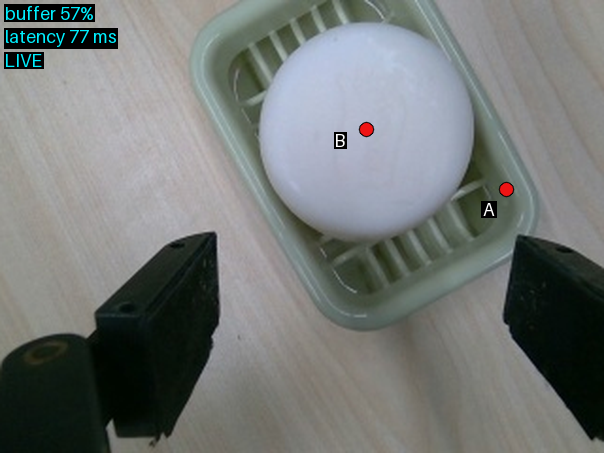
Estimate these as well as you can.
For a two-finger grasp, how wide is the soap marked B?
6.3 centimeters

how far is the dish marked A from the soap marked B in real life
6.2 centimeters

